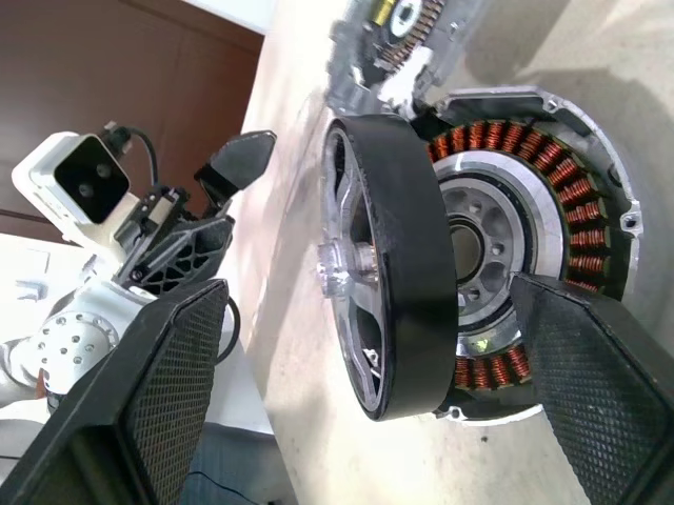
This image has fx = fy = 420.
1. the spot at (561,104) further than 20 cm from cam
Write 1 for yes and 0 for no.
0
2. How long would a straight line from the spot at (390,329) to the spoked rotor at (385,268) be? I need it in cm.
1.3 cm
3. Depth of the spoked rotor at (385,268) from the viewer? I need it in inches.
3.5 in
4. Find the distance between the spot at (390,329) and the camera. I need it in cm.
8.9 cm
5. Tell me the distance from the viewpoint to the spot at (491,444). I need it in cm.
13.1 cm
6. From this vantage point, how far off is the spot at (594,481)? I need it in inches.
2.7 in
